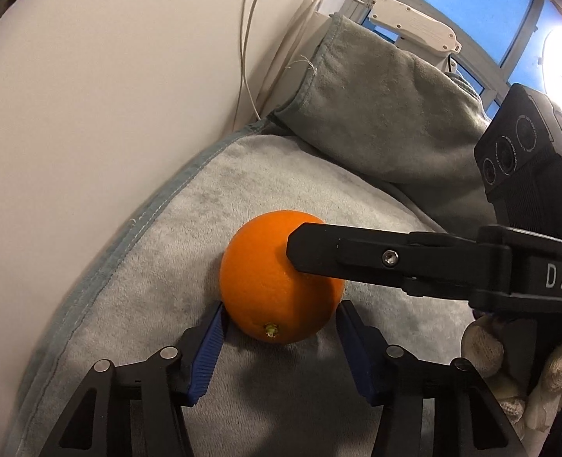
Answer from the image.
Would you say the surface at (x=357, y=340) lies more than 40 millimetres from where the camera is? Reply YES or NO. Answer: YES.
If I'm looking through this camera, how far away is the surface at (x=374, y=424), in millimetres? Answer: 99 millimetres.
nearer the camera? the surface at (x=336, y=383) or the surface at (x=317, y=246) Answer: The surface at (x=317, y=246).
